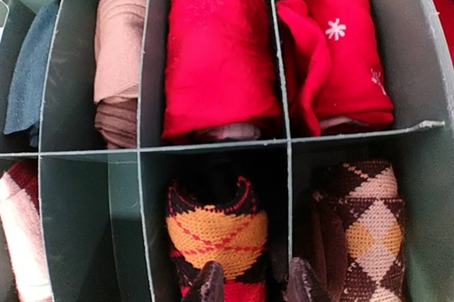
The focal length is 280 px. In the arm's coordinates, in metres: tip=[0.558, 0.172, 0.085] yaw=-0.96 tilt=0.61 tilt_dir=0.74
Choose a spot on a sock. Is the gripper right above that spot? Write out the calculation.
Sock: at (226, 234)
Going straight down, the gripper lands at: (258, 264)
Gap right in the image ≈ -0.010 m
Gap up in the image ≈ 0.015 m
Image right, in the arm's axes = (cos(yaw), sin(yaw)) = (cos(-0.96), sin(-0.96)) = (0.574, -0.819)
Image up, in the arm's axes = (-sin(yaw), cos(yaw)) = (0.819, 0.574)
Move = gap right * image right + gap up * image up = -0.010 * (0.574, -0.819) + 0.015 * (0.819, 0.574) = (0.007, 0.017) m
New position = tip + move = (0.558, 0.172) + (0.007, 0.017) = (0.565, 0.189) m
Distance to move = sqrt(0.007^2 + 0.017^2) = 0.018 m
Lined up (within 0.02 m)? 0.018 < 0.02, so yes
